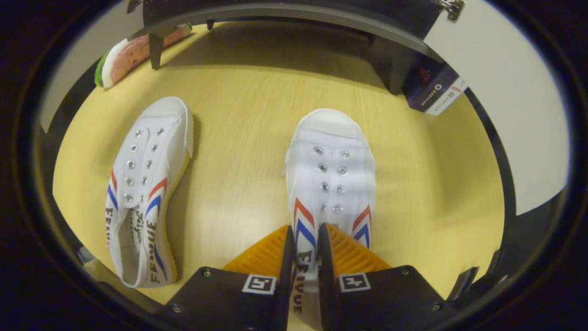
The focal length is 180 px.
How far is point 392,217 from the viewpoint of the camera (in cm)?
17.1

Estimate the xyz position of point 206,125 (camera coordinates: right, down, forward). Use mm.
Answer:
(-104, -52, 187)

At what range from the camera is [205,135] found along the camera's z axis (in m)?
0.182

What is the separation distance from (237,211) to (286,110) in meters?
0.143

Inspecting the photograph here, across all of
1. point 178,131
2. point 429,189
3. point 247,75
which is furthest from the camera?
point 247,75

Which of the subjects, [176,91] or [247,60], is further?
[247,60]

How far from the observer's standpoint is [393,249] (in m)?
0.155

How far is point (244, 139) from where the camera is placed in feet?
0.612

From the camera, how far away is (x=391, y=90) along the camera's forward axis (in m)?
0.260

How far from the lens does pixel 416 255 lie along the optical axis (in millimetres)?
152

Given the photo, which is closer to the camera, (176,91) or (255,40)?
(176,91)

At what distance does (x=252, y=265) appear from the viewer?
0.090m

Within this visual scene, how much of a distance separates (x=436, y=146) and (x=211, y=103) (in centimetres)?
34.9

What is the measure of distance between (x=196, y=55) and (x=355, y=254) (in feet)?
1.353

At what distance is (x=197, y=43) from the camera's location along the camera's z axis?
26.8cm

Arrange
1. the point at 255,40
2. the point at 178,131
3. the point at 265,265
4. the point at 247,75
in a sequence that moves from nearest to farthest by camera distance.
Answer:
the point at 265,265
the point at 178,131
the point at 247,75
the point at 255,40

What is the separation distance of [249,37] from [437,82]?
396 millimetres

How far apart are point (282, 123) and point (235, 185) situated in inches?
3.75

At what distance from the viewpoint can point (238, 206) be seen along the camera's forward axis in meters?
0.158

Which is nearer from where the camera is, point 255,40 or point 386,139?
point 386,139

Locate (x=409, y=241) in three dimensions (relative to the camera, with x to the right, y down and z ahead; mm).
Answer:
(133, 105, 160)

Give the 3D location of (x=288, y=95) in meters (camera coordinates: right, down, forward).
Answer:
(-0.008, -0.107, 0.223)

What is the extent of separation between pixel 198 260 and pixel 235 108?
196 mm
